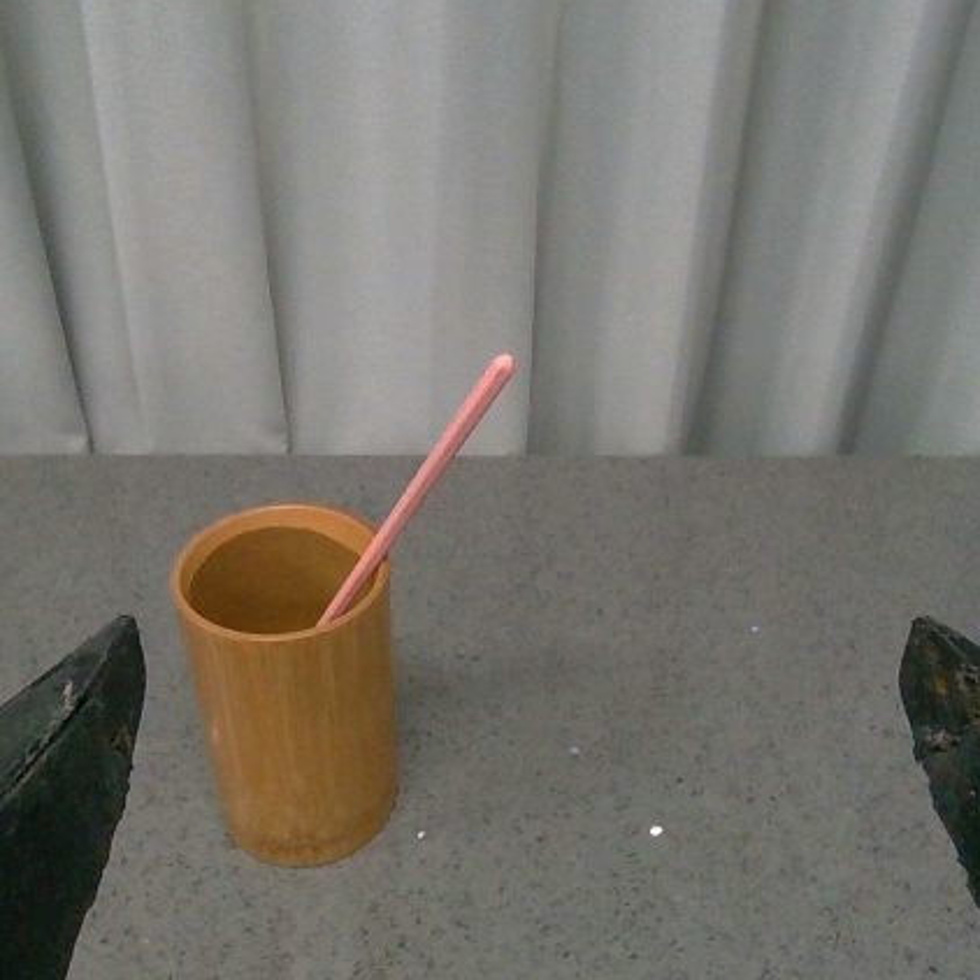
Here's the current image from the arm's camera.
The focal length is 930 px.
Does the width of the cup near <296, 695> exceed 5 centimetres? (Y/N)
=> Y
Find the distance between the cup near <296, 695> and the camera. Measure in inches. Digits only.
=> 13.0
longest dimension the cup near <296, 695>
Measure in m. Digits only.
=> 0.147
